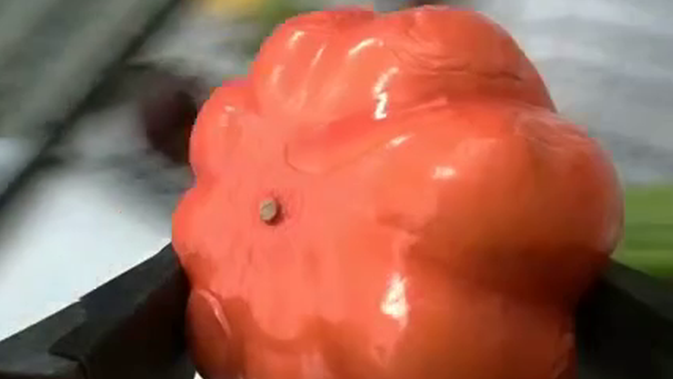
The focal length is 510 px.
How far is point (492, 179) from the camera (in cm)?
6.4
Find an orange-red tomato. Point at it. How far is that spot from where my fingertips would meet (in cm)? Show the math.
Where the fingertips would meet: at (375, 263), depth ≈ 11.0 cm
Orange-red tomato: at (397, 218), depth ≈ 6.7 cm
Ahead = object depth - fingertip depth = 6.7 - 11.0 = -4.3 cm
Right of the fingertips ≈ -0.1 cm
Down from the fingertips ≈ -1.3 cm
Straight-line distance = √(ahead² + right² + down²) = √((-4.3)² + (-0.1)² + (-1.3)²) = 4.5 cm
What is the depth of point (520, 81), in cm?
8.4
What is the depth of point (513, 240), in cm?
6.5
